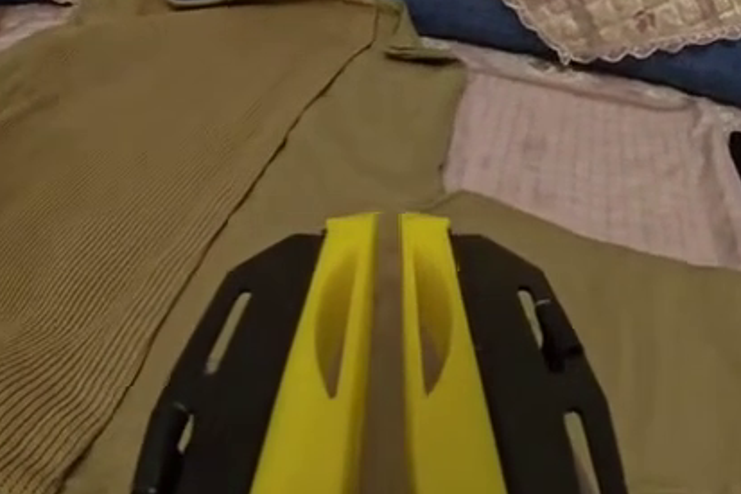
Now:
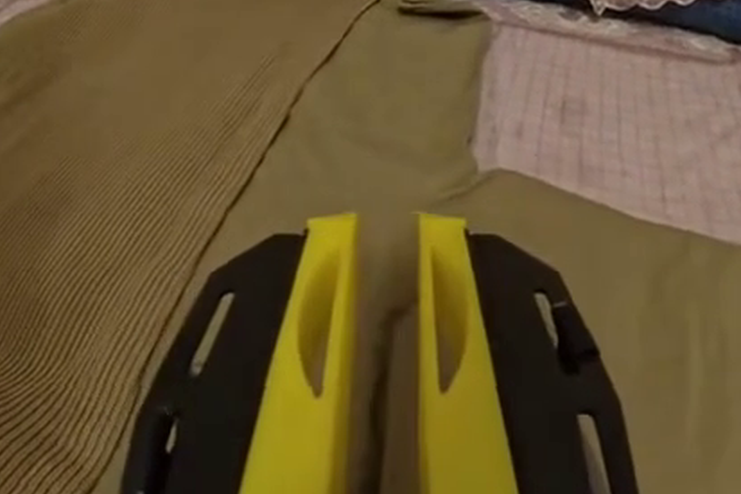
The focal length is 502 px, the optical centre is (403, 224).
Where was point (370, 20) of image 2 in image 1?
[361, 62]
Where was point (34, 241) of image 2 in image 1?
[54, 230]
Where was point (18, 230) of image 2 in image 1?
[39, 220]
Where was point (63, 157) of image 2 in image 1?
[81, 161]
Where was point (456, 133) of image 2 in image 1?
[430, 161]
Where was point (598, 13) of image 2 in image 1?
[564, 64]
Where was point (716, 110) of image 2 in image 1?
[664, 150]
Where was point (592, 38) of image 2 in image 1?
[557, 86]
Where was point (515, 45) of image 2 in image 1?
[488, 90]
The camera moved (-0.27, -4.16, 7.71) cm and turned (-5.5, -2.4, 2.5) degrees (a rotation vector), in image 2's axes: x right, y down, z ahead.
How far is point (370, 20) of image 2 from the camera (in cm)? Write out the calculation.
In image 1: (361, 62)
Lens distortion: too large to triangulate
Depth ~ 72.2 cm
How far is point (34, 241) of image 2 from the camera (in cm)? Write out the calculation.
In image 1: (54, 230)
Lens distortion: too large to triangulate
Depth ~ 42.8 cm
